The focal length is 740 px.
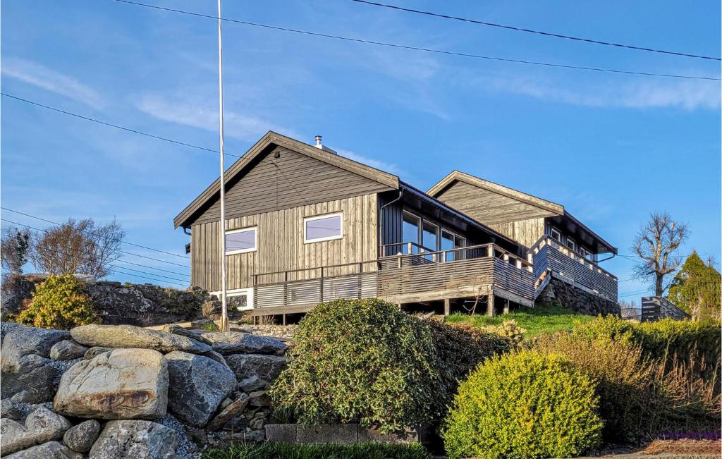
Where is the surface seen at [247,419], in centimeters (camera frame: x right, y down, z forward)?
(-152, 254, 988)

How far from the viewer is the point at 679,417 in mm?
11453

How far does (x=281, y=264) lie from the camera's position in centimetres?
2491

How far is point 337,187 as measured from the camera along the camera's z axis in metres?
24.2

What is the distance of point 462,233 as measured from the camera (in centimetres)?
2811

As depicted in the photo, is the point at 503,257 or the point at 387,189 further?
the point at 503,257

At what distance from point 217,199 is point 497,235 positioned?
10.8 metres

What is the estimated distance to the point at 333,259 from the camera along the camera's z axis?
23.9m

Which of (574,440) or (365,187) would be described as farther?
(365,187)

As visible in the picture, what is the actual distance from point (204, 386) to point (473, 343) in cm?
440

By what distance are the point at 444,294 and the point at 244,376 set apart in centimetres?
1158

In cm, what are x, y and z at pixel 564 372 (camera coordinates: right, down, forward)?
(261, 184, 952)

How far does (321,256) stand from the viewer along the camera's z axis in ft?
79.2

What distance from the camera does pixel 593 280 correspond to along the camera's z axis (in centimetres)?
3444

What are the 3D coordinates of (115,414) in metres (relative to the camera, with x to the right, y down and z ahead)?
(-2.83, 2.13, 8.53)

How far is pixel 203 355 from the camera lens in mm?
10031

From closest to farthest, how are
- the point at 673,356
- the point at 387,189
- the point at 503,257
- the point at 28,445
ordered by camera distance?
the point at 28,445 → the point at 673,356 → the point at 387,189 → the point at 503,257

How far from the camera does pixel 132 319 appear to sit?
70.4ft

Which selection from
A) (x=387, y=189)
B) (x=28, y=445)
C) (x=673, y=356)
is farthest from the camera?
(x=387, y=189)

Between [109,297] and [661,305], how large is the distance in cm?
2427

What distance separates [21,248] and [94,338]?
24.8m

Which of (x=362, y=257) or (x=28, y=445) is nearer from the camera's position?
(x=28, y=445)

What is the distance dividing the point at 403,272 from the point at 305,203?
15.6 feet
